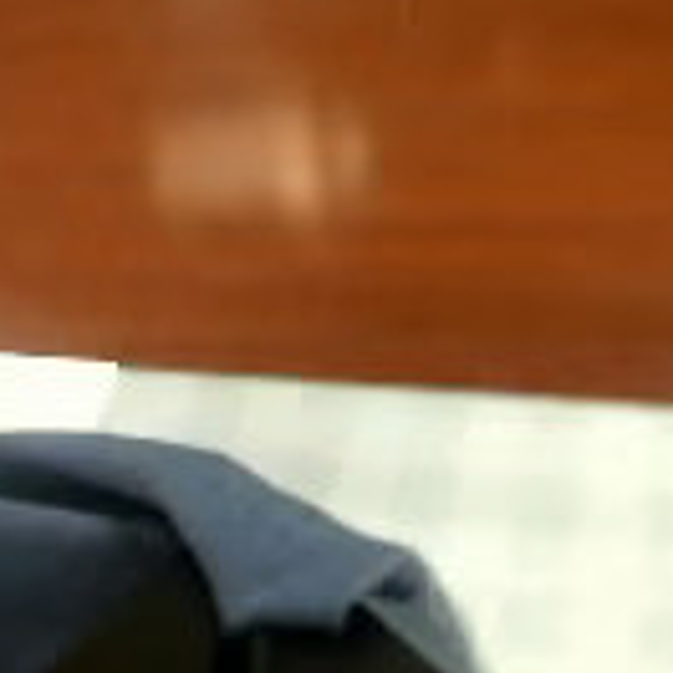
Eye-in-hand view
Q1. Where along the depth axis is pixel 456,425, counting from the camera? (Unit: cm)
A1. Roughly 80.2 cm from the viewpoint.

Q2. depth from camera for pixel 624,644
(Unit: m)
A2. The depth is 0.697 m.

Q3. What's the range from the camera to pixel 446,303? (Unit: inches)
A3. About 33.0 in.

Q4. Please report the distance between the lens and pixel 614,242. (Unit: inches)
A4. Depth: 33.5 in.

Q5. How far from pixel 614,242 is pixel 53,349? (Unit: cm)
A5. 41.6 cm or so.

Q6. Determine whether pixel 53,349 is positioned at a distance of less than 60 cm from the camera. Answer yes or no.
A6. No.

